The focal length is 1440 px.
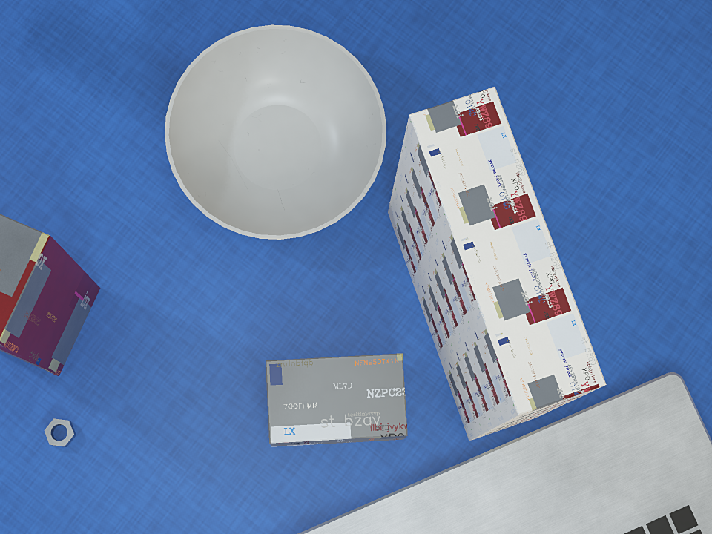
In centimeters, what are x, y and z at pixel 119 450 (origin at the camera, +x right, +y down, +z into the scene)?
(-17.5, 13.6, 106.4)

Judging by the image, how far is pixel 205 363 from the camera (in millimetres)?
1077

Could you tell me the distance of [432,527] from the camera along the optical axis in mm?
1048

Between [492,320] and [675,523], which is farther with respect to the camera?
[675,523]

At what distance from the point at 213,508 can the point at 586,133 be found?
40.3cm

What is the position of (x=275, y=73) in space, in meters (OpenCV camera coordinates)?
(-0.062, -0.148, 1.101)

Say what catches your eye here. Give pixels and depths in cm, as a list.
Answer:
- bowl (275,132): 110.5 cm

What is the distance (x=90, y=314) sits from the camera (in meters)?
1.081

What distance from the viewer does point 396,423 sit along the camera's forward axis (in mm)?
1019

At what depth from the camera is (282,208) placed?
3.572ft

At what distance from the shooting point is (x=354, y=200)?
1050 mm

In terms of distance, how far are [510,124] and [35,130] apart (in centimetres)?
36.5

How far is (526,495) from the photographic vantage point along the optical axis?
1054mm

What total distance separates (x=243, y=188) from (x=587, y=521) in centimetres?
35.6

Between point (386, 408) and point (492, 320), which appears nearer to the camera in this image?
point (492, 320)

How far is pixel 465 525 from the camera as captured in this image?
3.442 ft

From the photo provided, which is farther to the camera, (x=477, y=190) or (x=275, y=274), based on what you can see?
(x=275, y=274)

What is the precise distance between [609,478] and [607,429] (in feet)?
0.116
